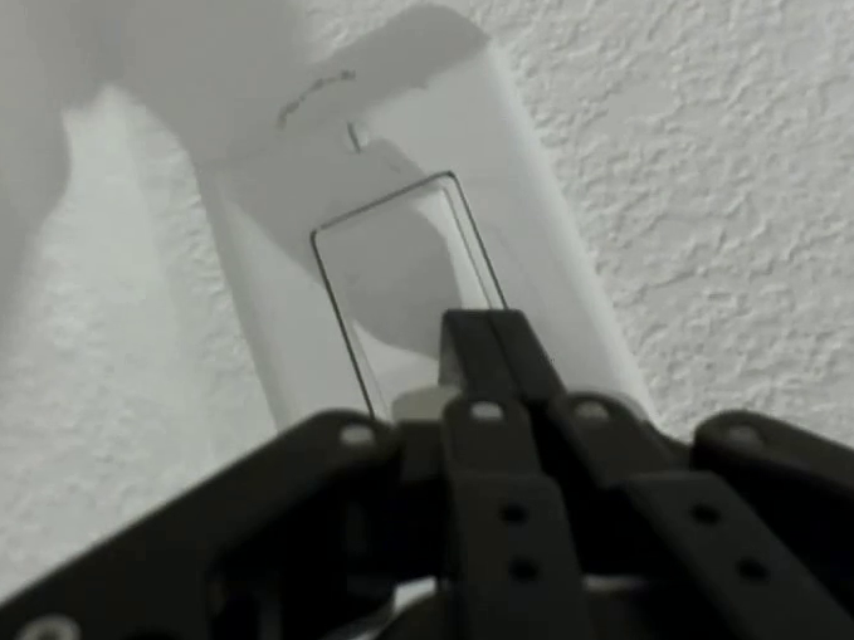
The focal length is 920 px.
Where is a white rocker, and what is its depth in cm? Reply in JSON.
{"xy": [382, 281], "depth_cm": 19.6}
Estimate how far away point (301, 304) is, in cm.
20.2
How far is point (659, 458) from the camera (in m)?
0.117
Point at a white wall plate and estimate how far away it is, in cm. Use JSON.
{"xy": [560, 231], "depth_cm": 18.7}
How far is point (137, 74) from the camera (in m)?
0.225
